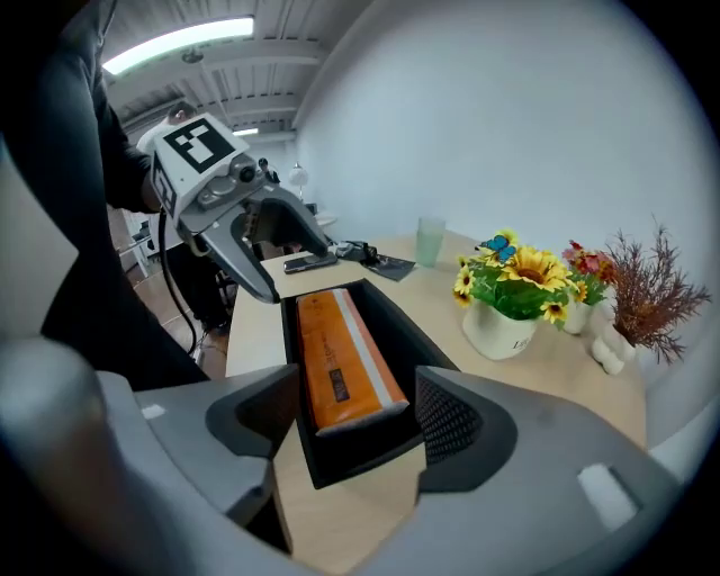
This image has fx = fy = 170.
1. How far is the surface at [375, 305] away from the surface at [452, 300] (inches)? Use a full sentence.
Measured in 3D, the distance from the surface at [375, 305] to the surface at [452, 300] is 8.5 inches.
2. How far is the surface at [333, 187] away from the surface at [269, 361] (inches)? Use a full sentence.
Measured in 3D, the distance from the surface at [333, 187] to the surface at [269, 361] is 94.6 inches.
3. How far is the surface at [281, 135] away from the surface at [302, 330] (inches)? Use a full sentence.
Measured in 3D, the distance from the surface at [281, 135] to the surface at [302, 330] is 189.6 inches.
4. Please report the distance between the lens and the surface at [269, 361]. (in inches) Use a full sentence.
The distance between the lens and the surface at [269, 361] is 8.9 inches.
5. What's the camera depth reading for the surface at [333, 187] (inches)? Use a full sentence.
From where the picture was taken, the surface at [333, 187] is about 83.8 inches away.
